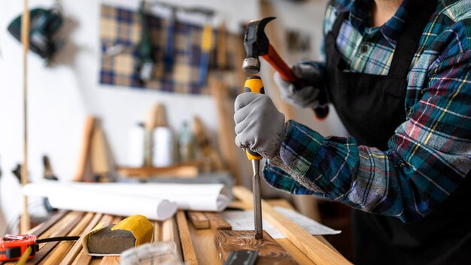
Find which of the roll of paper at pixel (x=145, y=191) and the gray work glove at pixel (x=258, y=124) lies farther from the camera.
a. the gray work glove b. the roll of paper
b.

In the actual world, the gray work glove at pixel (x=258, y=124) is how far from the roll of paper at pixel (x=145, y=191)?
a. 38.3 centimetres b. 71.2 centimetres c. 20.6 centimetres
a.

